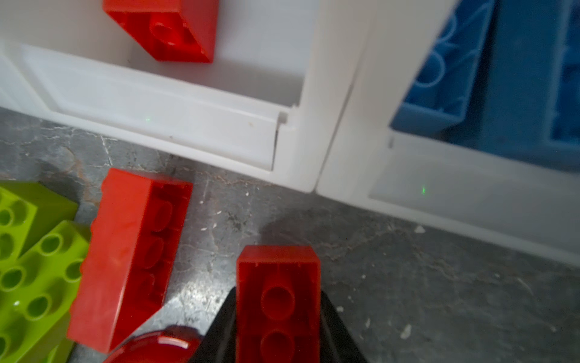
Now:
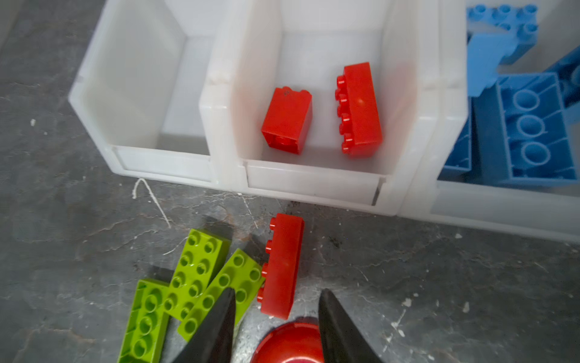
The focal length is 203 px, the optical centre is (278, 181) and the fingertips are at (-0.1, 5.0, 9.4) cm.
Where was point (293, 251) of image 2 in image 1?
[131, 238]
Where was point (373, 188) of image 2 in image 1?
[269, 133]
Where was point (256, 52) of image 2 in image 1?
out of view
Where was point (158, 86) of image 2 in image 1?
out of view
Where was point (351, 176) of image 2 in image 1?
[223, 103]
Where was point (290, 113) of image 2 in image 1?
out of view
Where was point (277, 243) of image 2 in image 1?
[103, 222]
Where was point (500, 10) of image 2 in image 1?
out of view
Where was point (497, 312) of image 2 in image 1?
[448, 342]
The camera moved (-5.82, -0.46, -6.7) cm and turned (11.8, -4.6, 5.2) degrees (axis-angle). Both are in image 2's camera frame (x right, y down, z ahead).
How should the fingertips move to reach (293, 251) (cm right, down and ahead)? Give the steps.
In image 1: (131, 238)
Lens distortion: small
Without the rotation = (131, 238) rotated by (-11.8, 4.6, -5.2) degrees = (151, 295)
Disparity in x = 151 - 293 = -142 px
Pixels from centre = 151 - 278 = -127 px
Depth = (focal length * move right - pixels from centre * move ahead) / disparity = (203 * (-5.82) - (-127) * (-6.7)) / (-142) = (-1181.46 - 850.9) / (-142) = -2032.36 / (-142) = 14.3 cm
Right of the camera: about 1.1 cm
Down from the camera: about 4.6 cm
Offset = (right, down, depth) - fingertips = (1.1, 4.6, 14.3) - (-0.1, 5.0, 9.4) = (1.2, -0.4, 4.9) cm
Is that point where the fingertips would close? no
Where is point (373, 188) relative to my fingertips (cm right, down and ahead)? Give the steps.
In image 1: (269, 133)
Lens distortion: small
Without the rotation = (269, 133) rotated by (-11.8, 4.6, -5.2) degrees = (283, 176)
Disparity in x = 283 - 373 = -90 px
Pixels from centre = 283 - 278 = 5 px
Depth = (focal length * move right - pixels from centre * move ahead) / disparity = (203 * (-5.82) - 5 * (-6.7)) / (-90) = (-1181.46 - (-33.5)) / (-90) = -1147.96 / (-90) = 12.8 cm
Right of the camera = (x - centre x) * depth / focal length = (373 - 278) * 12.8 / 203 = 6.0 cm
Down from the camera = (y - centre y) * depth / focal length = (188 - 181) * 12.8 / 203 = 0.4 cm
Offset = (right, down, depth) - fingertips = (6.0, 0.4, 12.8) - (-0.1, 5.0, 9.4) = (6.1, -4.6, 3.4) cm
Is that point where the fingertips would close? no
